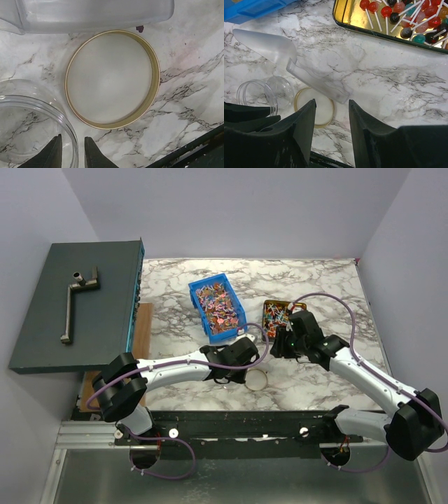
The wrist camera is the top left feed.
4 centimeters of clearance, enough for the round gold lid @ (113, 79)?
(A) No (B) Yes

(A)

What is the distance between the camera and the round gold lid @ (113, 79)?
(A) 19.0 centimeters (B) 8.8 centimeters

(A)

